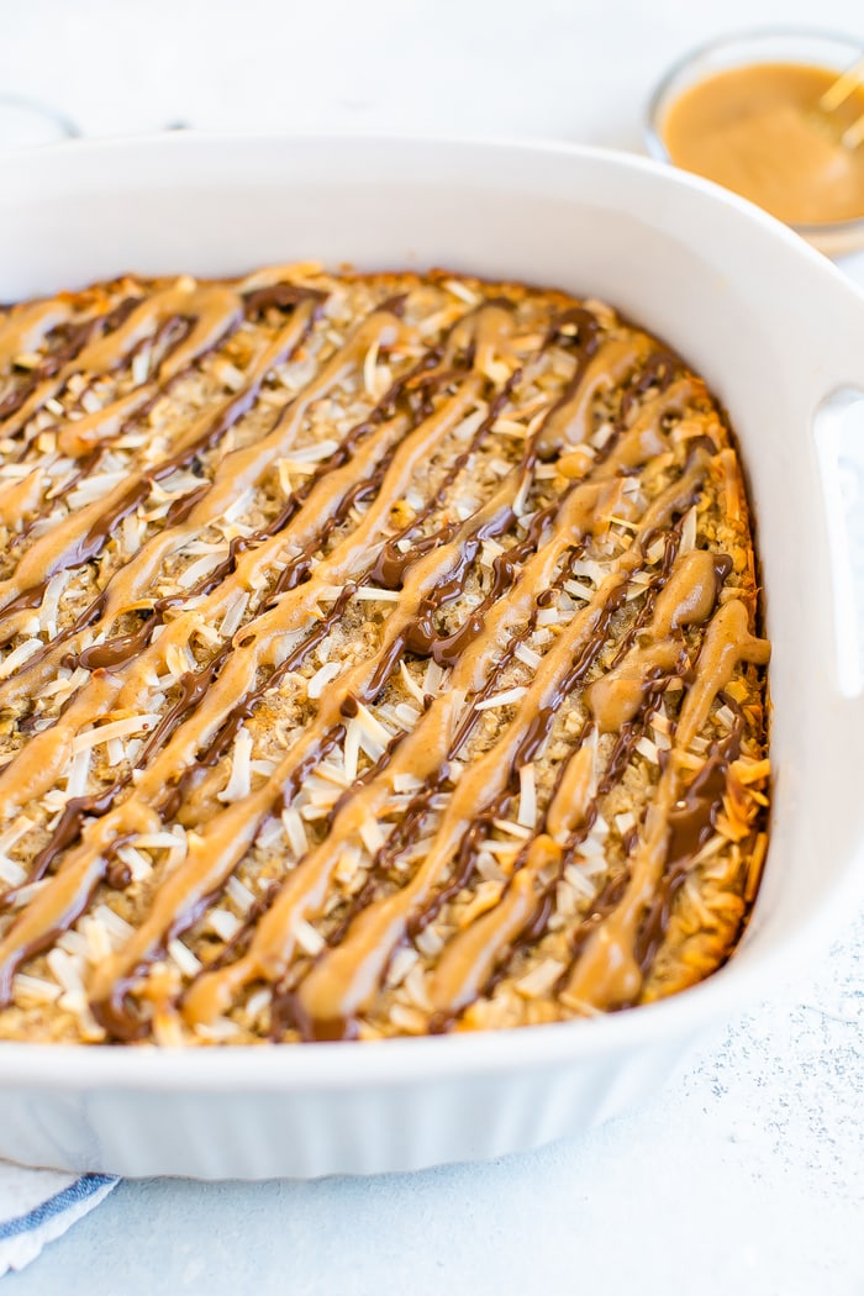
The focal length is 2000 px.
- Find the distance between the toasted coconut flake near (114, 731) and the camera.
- 46.9cm.
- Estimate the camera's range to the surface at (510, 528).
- 51.4cm.
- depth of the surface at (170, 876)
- 44.7cm.
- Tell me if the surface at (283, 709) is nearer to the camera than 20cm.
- No.
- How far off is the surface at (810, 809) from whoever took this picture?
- 45.0cm.
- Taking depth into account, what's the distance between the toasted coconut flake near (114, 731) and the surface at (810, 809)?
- 16.1cm.
